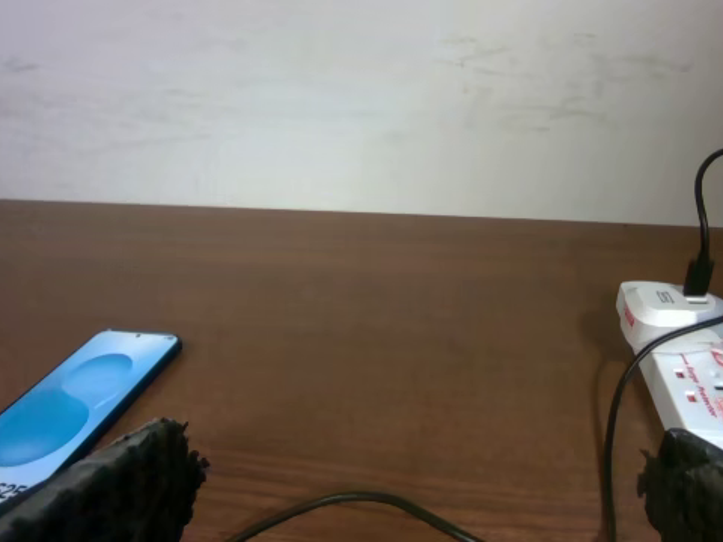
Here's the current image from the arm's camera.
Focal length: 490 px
the phone offset left or right of the jaws = left 24.0 centimeters
forward distance from the jaw tips along the gripper's pointing direction to the phone = 16.4 centimeters
